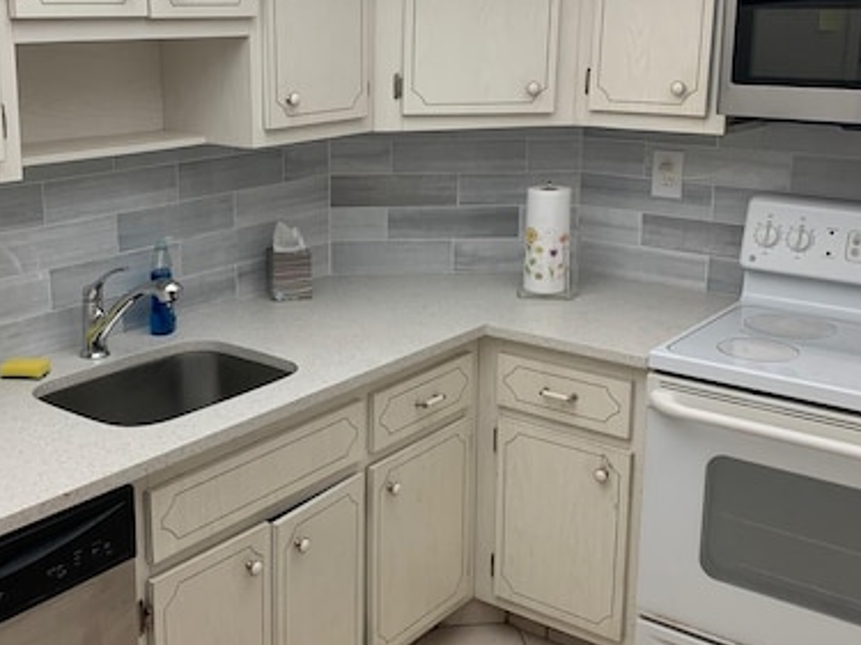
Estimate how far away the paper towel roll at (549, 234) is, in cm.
284.4
